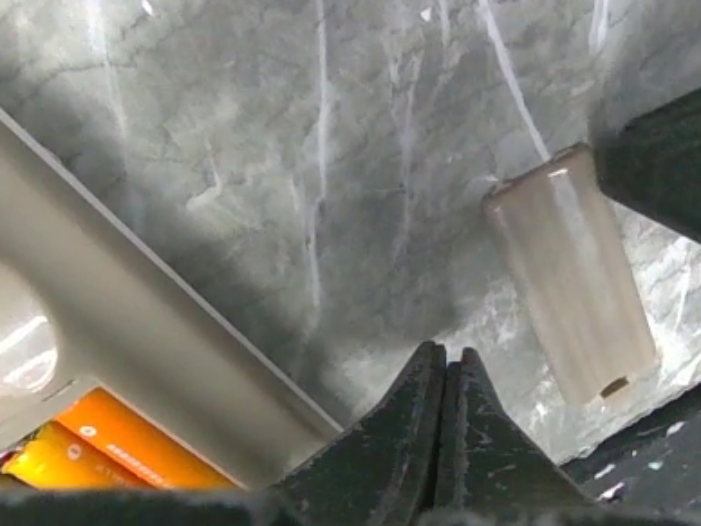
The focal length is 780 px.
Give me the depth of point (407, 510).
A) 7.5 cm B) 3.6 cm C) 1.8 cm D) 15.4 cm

A

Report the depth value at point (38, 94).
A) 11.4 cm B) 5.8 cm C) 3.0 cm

A

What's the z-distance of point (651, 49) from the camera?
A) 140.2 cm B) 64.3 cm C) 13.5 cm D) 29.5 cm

C

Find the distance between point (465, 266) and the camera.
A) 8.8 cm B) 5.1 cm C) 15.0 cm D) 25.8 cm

C

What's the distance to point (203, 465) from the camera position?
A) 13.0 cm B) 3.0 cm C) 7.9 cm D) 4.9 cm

A

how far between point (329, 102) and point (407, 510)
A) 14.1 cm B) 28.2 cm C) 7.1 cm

C

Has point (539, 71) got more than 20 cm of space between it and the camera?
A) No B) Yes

A

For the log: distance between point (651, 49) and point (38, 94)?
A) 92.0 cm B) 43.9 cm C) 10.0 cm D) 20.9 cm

C

